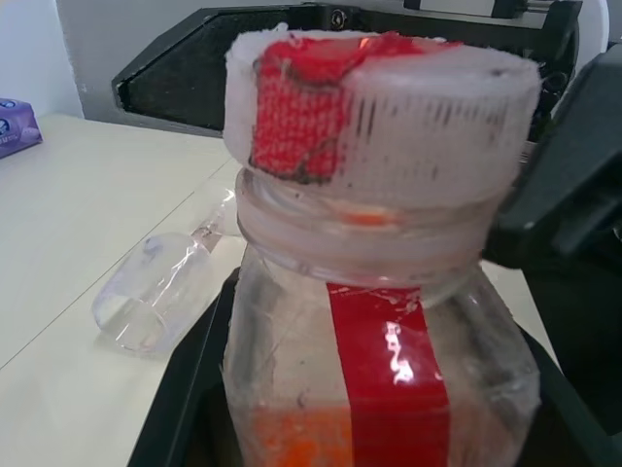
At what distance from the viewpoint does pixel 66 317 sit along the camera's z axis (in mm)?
302

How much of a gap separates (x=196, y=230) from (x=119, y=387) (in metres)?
0.193

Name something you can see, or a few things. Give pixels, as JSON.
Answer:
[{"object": "bottle", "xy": [379, 322]}]

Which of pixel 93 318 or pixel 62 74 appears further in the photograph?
pixel 62 74

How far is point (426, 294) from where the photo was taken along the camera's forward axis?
6.1 centimetres

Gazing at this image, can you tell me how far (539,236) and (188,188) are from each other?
19.35 inches

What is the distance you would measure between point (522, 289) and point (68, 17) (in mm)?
881

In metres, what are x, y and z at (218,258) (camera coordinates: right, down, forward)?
(-0.090, 0.023, 0.366)

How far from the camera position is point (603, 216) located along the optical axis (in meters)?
0.060

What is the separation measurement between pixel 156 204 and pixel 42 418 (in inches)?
10.90

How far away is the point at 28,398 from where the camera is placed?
0.801 feet

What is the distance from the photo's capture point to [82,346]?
10.99 inches

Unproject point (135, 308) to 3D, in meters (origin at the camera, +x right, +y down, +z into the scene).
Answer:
(-0.143, 0.061, 0.306)

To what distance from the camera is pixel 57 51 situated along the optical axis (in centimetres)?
73.2

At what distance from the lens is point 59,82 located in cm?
74.9

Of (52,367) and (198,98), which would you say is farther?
(52,367)

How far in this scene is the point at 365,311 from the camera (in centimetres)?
5.9

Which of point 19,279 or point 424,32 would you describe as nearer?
point 424,32
